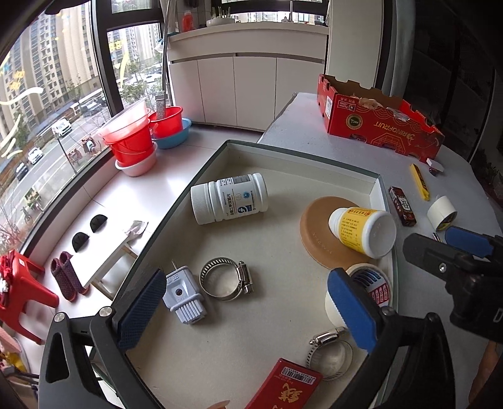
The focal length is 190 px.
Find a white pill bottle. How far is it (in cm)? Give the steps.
Position in the image: (229, 198)
Edge pixels: (192, 206), (267, 190)
Size in pixels = sqrt((267 - 192)**2 + (206 - 190)**2) = 77 px
True size ~ 6.9 cm
Depth = focal length * true size / size in pixels = 190 * 6.9 / 77 = 17.0 cm
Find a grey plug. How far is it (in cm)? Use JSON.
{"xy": [184, 296], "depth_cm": 13.0}
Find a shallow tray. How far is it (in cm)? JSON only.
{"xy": [376, 189], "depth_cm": 19.8}
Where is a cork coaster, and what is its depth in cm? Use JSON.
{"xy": [317, 242], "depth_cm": 15.7}
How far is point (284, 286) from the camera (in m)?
0.150
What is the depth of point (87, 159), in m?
0.967
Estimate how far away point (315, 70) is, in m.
0.812
